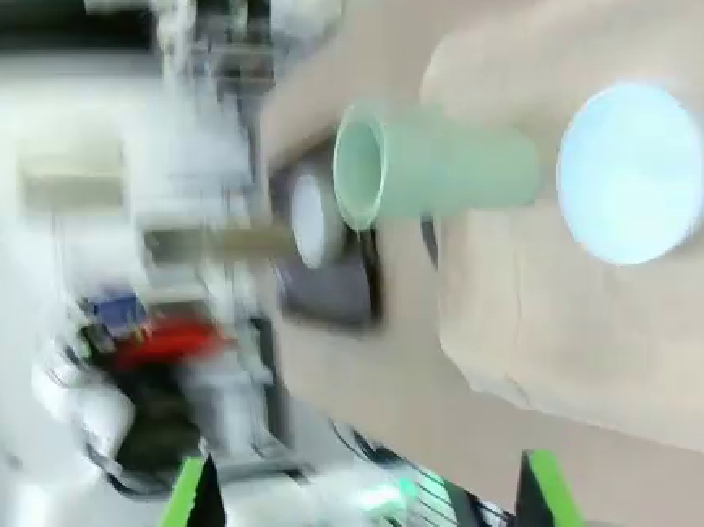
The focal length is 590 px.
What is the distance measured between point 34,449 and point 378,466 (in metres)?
4.087

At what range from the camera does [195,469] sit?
129mm

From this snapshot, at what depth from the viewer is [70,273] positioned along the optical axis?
4266mm

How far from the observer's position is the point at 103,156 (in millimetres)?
4409

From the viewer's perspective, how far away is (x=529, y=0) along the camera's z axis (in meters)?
0.472

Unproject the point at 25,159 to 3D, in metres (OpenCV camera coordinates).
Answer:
(-2.579, -0.857, 4.136)

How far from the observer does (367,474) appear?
3.457 ft

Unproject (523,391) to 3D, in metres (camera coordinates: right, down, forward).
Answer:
(0.158, 0.117, 0.518)

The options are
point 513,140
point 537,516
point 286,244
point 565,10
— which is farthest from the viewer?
point 286,244

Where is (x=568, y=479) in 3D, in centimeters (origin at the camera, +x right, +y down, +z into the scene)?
(19.2, 18.9, 47.2)

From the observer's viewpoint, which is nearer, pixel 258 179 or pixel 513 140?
pixel 513 140

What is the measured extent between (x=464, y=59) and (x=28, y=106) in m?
4.646

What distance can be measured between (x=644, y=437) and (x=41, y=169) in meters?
4.731

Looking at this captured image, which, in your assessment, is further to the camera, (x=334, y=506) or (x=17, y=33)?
(x=17, y=33)

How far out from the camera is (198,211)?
15.497ft

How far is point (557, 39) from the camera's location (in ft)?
1.414

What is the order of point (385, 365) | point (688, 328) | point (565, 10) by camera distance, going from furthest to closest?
point (385, 365)
point (565, 10)
point (688, 328)

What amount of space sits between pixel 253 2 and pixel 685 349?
3496 mm

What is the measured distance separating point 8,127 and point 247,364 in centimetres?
279.6

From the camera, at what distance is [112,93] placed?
445.3 centimetres

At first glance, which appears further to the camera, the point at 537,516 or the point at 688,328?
the point at 688,328

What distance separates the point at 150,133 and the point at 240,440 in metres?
2.675

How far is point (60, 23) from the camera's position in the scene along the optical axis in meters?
4.341
